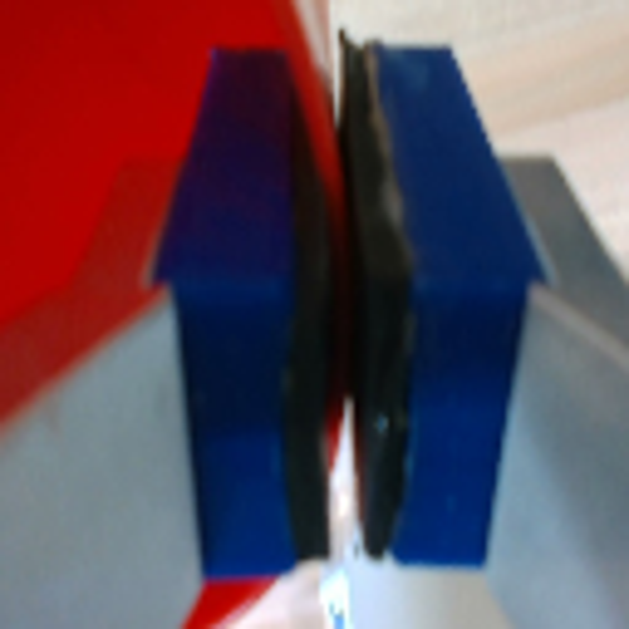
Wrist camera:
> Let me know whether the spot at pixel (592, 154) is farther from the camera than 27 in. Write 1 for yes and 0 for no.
0
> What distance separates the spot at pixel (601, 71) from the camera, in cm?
29.3 cm.
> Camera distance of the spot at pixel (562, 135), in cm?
30.8 cm.
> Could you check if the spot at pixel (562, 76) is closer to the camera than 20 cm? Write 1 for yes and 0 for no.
0
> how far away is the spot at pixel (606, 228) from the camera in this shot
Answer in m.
0.335 m.
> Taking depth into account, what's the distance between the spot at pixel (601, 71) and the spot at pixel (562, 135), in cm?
2.8 cm.
